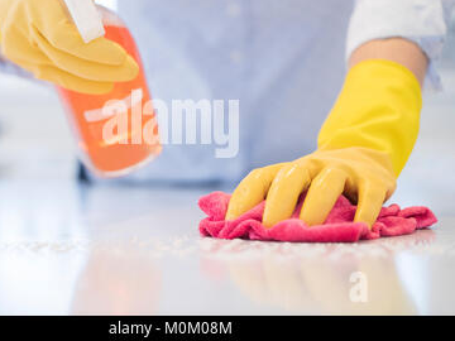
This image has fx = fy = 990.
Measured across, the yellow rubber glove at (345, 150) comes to 4.2 inches.
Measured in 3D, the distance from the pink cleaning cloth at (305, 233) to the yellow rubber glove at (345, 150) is 6.4 inches.
